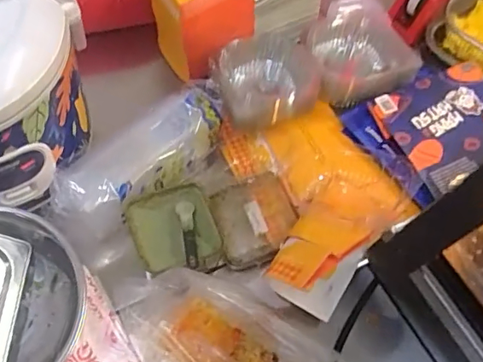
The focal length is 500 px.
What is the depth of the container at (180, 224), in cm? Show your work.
Edge pixels: (176, 187), (209, 272)
Actual size ~ 10.8 cm
Size in the image = sqrt((209 - 176)**2 + (272 - 187)**2) = 91 px
Depth = focal length * actual size / size in the image = 500 * 10.8 / 91 = 59.3 cm
